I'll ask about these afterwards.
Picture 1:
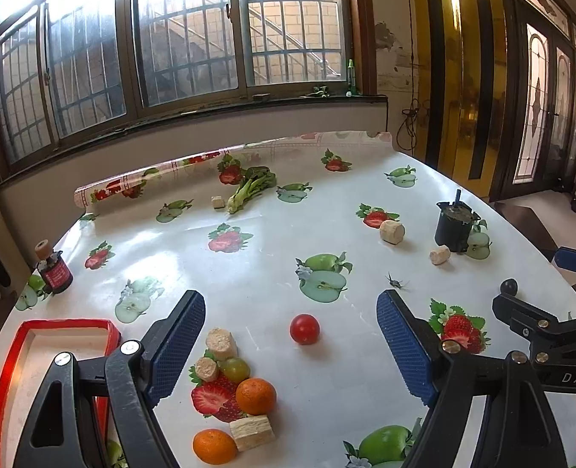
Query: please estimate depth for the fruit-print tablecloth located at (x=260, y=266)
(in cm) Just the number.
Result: 36.9
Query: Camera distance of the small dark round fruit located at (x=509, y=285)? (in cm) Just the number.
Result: 25.3
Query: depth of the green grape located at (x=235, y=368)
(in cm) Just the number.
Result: 22.1
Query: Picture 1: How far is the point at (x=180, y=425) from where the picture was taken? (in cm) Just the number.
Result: 18.4
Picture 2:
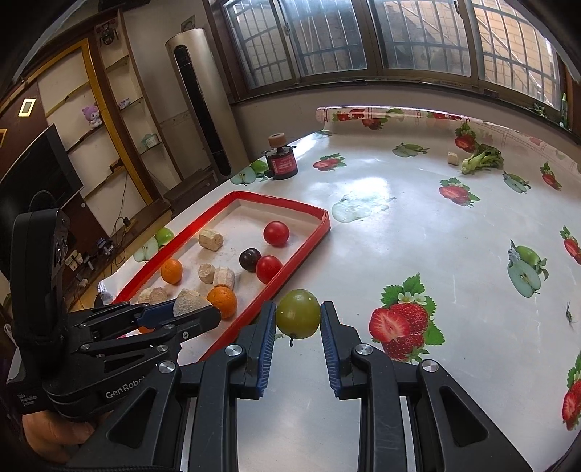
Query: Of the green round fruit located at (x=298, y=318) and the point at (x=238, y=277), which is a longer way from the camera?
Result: point at (x=238, y=277)
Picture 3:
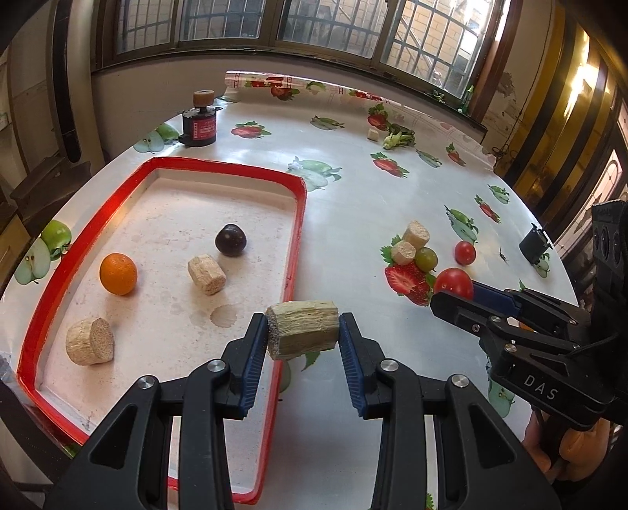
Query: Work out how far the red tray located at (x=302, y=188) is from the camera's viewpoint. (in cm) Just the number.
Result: 25.4
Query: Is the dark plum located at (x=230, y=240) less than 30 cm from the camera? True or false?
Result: true
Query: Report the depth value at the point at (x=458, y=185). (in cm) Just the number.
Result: 45.3
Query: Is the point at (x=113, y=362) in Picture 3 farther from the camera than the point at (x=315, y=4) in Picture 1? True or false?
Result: false
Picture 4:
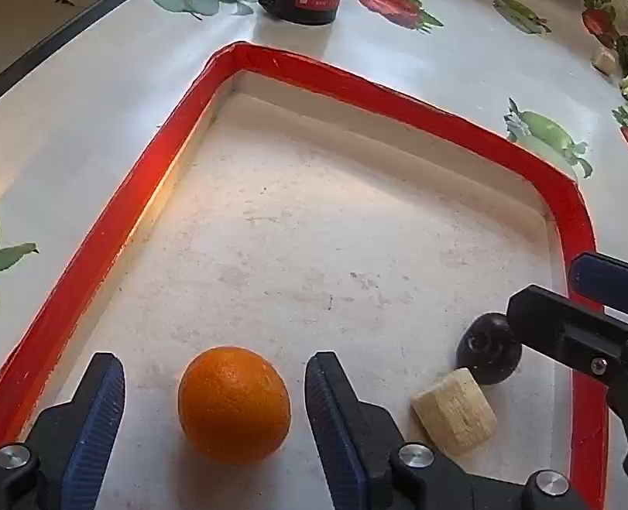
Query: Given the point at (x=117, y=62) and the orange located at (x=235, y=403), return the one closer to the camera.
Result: orange located at (x=235, y=403)
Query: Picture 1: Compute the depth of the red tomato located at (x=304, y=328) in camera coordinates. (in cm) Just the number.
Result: 25.2
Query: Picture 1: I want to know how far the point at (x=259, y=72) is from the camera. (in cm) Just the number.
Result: 127.8
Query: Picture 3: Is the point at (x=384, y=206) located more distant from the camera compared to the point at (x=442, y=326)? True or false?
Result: true
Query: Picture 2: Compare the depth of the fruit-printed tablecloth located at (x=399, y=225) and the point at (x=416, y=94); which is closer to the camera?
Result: fruit-printed tablecloth located at (x=399, y=225)
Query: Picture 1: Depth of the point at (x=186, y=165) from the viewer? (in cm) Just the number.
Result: 54.1
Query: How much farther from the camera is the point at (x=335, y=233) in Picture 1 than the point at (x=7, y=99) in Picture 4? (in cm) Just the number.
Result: 25.2
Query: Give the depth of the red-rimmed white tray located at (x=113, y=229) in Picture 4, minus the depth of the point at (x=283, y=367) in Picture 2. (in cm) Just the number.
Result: -3.1
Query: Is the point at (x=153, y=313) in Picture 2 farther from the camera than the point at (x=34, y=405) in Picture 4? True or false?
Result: true
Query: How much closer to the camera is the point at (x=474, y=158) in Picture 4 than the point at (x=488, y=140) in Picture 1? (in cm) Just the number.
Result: 85.6
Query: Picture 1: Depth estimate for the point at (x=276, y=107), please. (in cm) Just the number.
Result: 121.0
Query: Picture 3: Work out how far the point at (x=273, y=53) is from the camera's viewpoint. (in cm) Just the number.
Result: 94.9
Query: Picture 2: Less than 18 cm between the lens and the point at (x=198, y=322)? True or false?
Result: true
